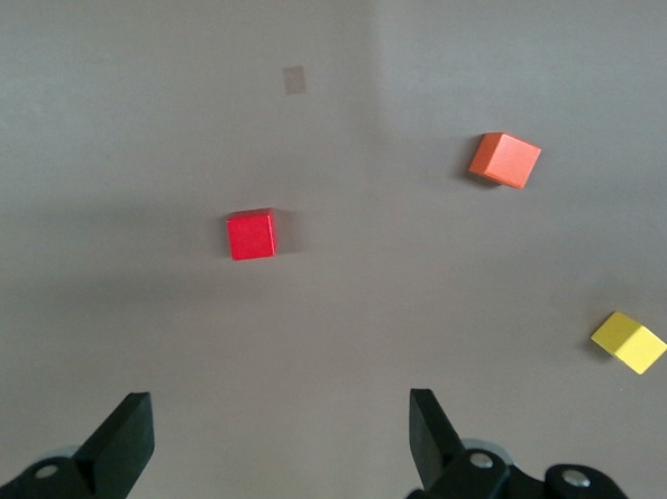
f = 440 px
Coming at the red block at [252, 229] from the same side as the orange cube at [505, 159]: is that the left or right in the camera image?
right
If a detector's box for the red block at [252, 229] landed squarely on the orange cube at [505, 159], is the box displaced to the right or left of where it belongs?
right
